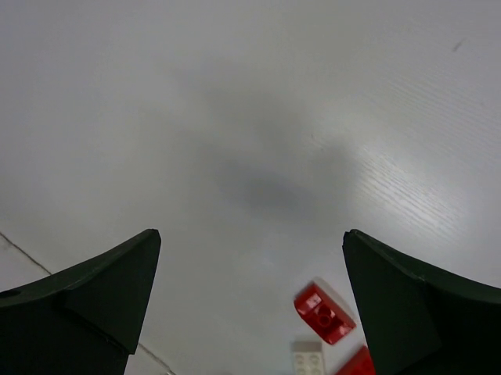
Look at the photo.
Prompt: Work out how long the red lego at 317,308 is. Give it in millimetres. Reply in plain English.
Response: About 60mm, I think.

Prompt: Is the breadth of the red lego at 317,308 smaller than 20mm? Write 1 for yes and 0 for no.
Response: 0

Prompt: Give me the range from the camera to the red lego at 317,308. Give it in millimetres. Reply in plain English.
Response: I'd estimate 319mm.

